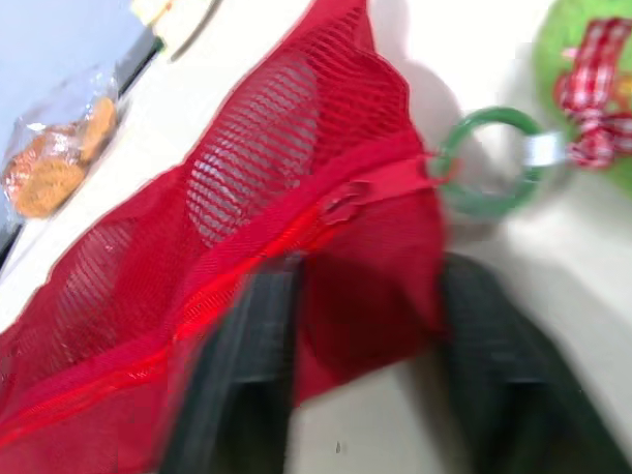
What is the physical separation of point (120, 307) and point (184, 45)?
1.267 ft

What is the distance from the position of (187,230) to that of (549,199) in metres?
0.130

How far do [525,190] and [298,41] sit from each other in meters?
0.110

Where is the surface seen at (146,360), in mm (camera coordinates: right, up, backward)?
(-58, -42, -137)

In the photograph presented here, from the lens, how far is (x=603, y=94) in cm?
7.8

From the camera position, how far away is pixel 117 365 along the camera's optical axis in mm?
147

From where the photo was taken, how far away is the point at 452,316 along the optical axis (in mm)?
70

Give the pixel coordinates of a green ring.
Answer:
(488, 161)

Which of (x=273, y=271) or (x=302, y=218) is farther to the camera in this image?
(x=302, y=218)

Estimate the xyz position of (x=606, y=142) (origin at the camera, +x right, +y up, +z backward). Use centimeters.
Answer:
(5.6, 1.8, -7.7)

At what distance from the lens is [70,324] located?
0.600 ft

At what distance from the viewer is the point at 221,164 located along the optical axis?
0.157 meters

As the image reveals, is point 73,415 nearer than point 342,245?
No

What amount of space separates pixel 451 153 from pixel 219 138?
9.9 cm

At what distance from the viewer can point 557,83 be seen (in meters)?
0.089

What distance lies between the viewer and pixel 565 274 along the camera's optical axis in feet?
0.281

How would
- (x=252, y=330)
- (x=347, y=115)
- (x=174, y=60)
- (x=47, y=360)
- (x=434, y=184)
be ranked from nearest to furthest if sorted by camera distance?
(x=252, y=330), (x=434, y=184), (x=347, y=115), (x=47, y=360), (x=174, y=60)

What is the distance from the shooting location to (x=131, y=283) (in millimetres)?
181
